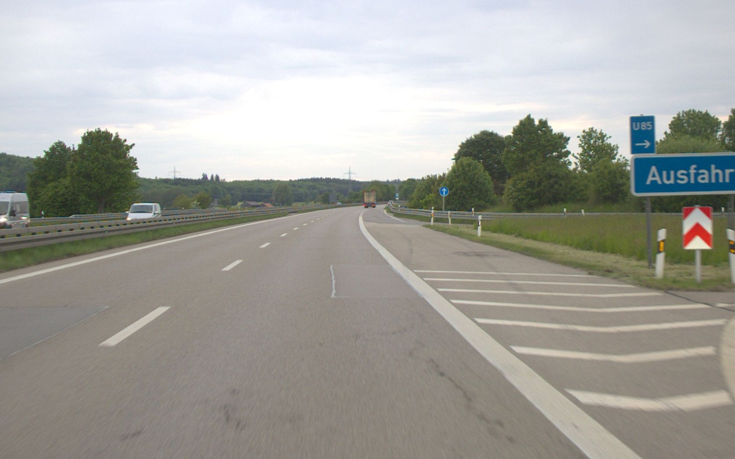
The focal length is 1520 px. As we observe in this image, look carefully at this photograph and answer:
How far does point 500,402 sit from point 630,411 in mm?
1008

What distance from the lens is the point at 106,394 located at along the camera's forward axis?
11.8 metres

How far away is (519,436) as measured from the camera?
32.3 ft

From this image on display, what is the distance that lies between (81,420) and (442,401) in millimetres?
2784

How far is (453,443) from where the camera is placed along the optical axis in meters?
9.51

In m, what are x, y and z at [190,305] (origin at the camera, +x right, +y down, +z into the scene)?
(-2.51, 1.07, 21.48)

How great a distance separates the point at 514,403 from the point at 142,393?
2896 millimetres

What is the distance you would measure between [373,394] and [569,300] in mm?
11694

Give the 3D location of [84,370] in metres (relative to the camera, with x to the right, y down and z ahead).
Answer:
(-2.50, 1.24, 13.40)

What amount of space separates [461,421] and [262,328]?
769 cm

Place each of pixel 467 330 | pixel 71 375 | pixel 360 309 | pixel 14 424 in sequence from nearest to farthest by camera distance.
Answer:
1. pixel 14 424
2. pixel 71 375
3. pixel 467 330
4. pixel 360 309

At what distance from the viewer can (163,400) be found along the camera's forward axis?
11524 mm

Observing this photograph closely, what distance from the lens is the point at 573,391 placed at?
1222 centimetres

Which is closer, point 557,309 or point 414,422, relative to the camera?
point 414,422

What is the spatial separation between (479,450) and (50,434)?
2.79m

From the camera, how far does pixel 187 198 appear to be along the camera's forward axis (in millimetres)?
74504

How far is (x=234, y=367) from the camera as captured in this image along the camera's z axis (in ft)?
45.2

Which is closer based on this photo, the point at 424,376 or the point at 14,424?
the point at 14,424

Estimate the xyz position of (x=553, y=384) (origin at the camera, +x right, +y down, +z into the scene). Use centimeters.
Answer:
(154, 127, 1262)

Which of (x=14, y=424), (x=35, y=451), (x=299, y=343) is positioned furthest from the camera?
(x=299, y=343)

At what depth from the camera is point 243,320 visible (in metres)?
18.9

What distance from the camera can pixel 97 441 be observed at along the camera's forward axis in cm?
962

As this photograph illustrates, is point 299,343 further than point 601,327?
No
